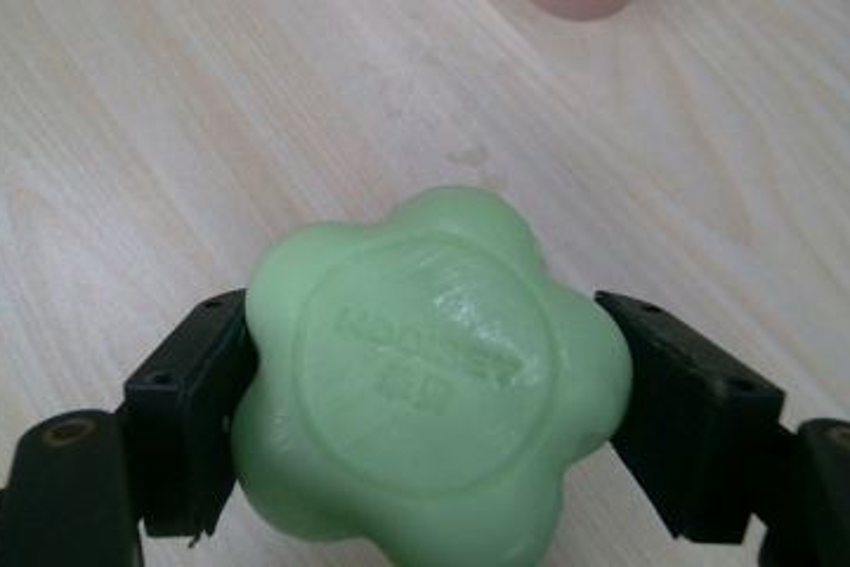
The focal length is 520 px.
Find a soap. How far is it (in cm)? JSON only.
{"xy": [440, 386], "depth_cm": 6.9}
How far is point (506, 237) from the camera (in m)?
0.08
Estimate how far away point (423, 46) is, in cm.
16.1
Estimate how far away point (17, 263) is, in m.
0.15
